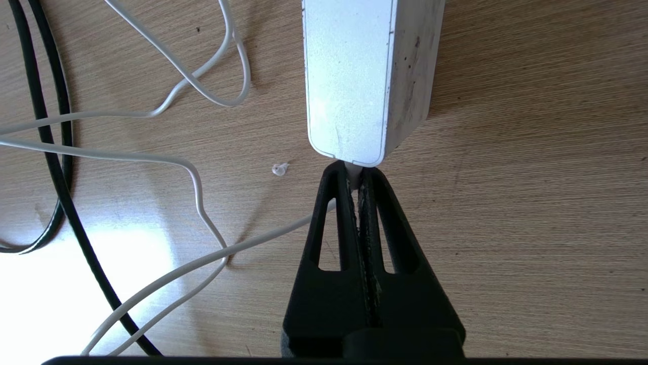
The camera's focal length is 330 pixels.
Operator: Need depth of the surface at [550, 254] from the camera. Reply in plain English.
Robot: In camera coordinates, the surface at [550, 254] has a depth of 12.2 centimetres.
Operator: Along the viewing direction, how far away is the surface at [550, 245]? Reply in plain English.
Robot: The surface at [550, 245] appears at a camera distance of 12.1 centimetres.
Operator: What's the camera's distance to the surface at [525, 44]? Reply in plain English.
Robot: The surface at [525, 44] is at a depth of 11.2 centimetres.
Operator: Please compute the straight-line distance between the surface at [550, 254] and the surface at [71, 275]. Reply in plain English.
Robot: Between the surface at [550, 254] and the surface at [71, 275], the distance is 30.7 centimetres.
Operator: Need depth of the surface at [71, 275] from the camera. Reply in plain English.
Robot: The surface at [71, 275] lies at roughly 25.0 centimetres from the camera.
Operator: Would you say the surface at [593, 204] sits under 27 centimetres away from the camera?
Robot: yes
